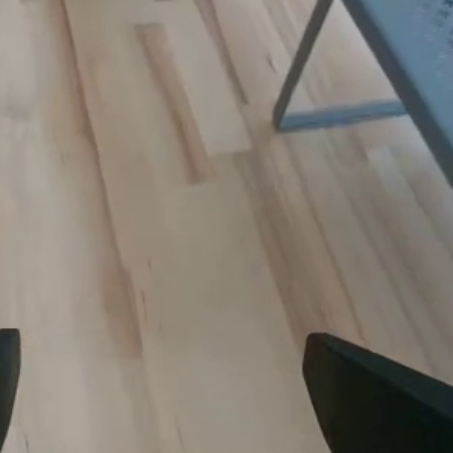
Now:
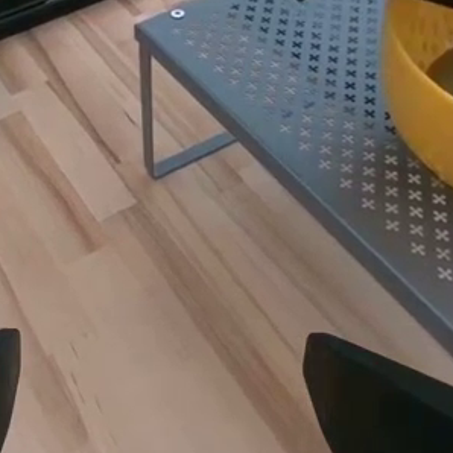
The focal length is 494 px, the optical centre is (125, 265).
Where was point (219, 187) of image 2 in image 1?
[341, 160]
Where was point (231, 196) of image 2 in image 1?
[351, 173]
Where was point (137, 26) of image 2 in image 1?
out of view
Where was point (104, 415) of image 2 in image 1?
[162, 342]
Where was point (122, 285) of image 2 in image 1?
[215, 225]
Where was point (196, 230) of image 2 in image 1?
[305, 195]
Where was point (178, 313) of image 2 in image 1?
[262, 271]
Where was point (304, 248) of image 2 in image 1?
[411, 248]
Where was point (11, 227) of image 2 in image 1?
[121, 135]
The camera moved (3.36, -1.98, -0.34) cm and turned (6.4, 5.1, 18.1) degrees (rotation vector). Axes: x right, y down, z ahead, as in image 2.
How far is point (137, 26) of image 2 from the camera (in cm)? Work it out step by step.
Same point in image 1: out of view, so can't triangulate
Depth ≈ 34.0 cm
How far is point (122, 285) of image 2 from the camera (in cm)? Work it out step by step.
Same point in image 1: (215, 225)
Lens distortion: small
Without the rotation = (215, 225) rotated by (-6.4, -5.1, -18.1) degrees = (163, 261)
Shift in x = 163 - 122 = 41 px
Pixels from centre = 163 - 125 = 38 px
Depth = (focal length · move right - pixels from centre · move ahead) / shift = (494 · 3.36 - 38 · (-0.34)) / 41 = (1659.84 - (-12.92)) / 41 = 1672.76 / 41 = 40.8 cm
